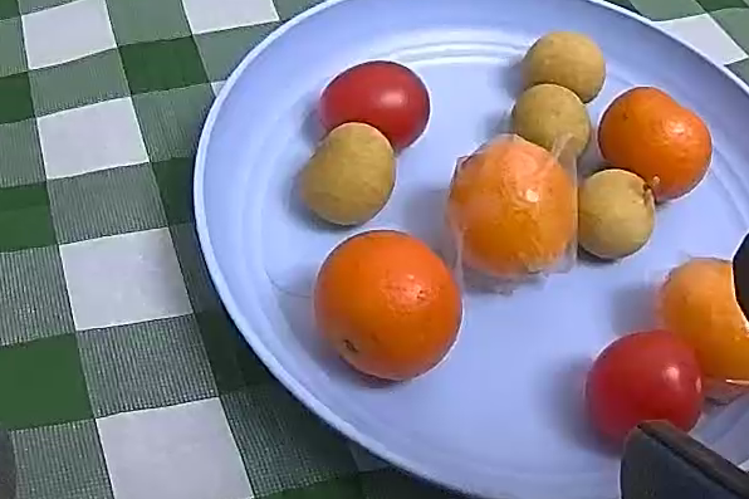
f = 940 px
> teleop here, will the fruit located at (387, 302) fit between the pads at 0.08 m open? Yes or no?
Yes.
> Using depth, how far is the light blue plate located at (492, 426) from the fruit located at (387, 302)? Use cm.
4.7
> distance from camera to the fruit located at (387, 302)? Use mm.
227
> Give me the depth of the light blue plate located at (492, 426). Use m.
0.238
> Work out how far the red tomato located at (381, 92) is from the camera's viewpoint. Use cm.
28.5
